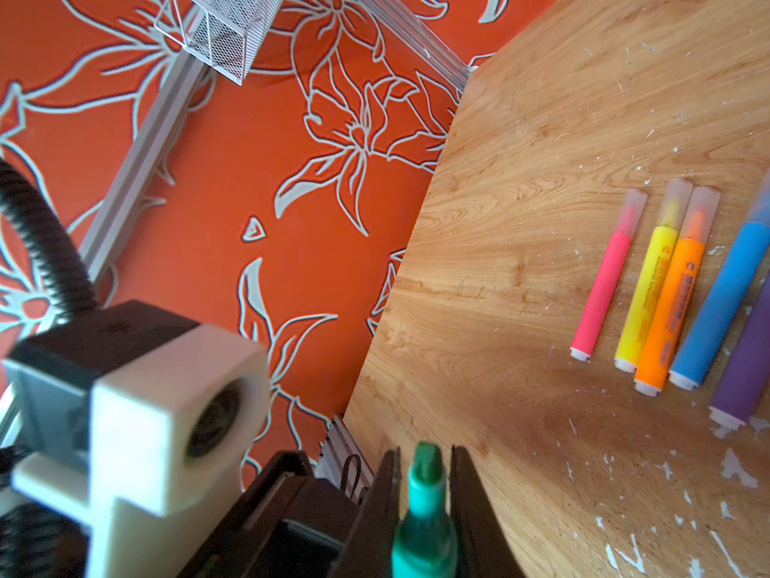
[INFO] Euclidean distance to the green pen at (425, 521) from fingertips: 2.8 centimetres
